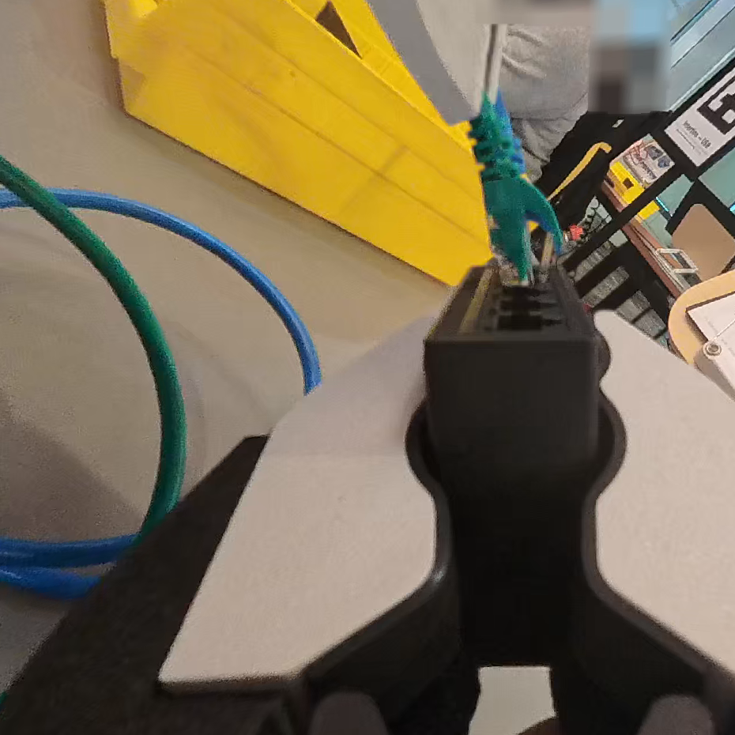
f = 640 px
Operator: Tell me the distance from the camera to the point at 650,523.
Robot: 7.3 cm.
Operator: Could you work out the distance between the point at 39,207 and the point at 102,376?
Robot: 6.2 cm.
Operator: Which is further off, the point at 102,376 or the point at 39,207?
Robot: The point at 102,376.
Operator: Compute the depth of the point at 384,310 in camera coordinates.
Robot: 42.3 cm.
Operator: Say whether the point at 41,348 is located less than 10 cm from the camera that shot this.
Robot: Nope.
Operator: What is the distance between the point at 266,118 and the point at 41,348, measured point to point?
Robot: 20.2 cm.
Operator: Less than 9 cm from the camera: is that where the point at 31,625 is?
Robot: Nope.
